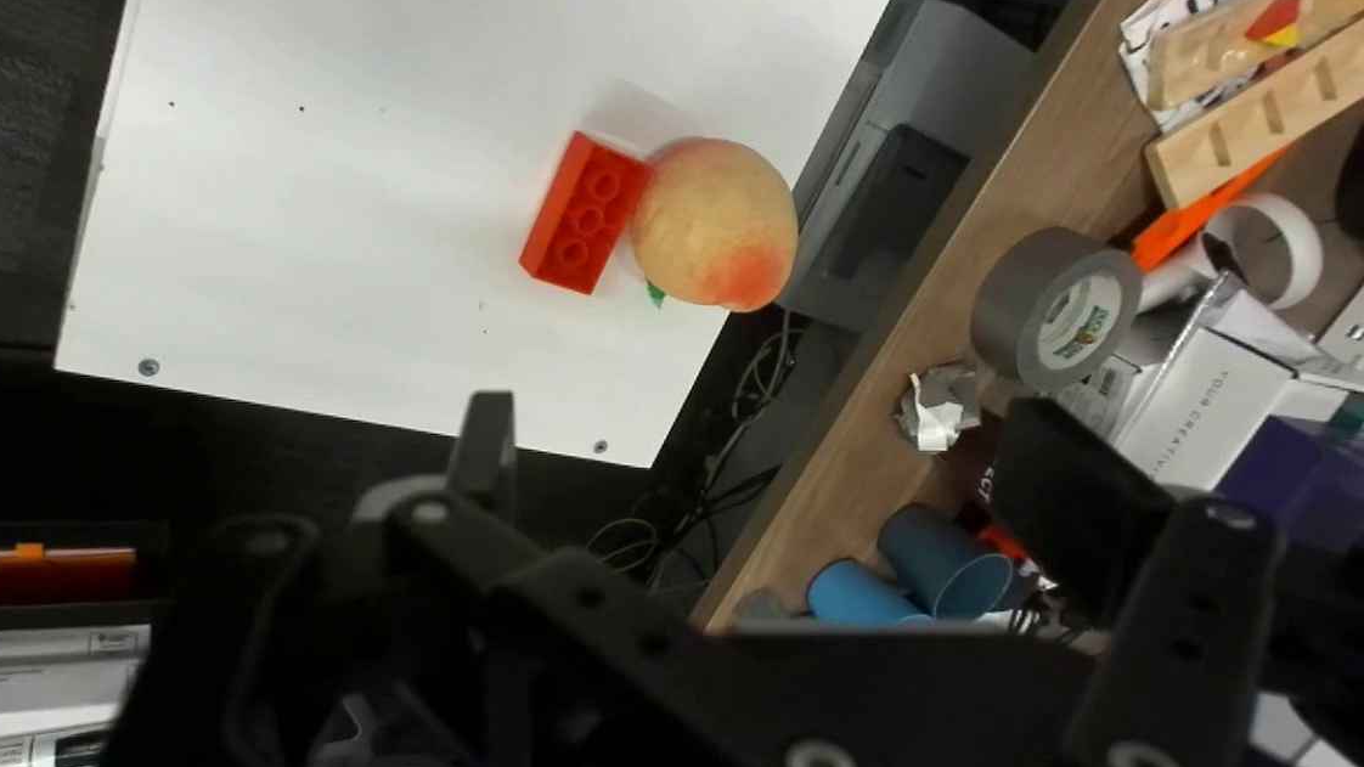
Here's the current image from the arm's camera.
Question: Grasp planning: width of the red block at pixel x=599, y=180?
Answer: 3.7 centimeters

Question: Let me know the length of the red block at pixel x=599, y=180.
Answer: 6.4 centimeters

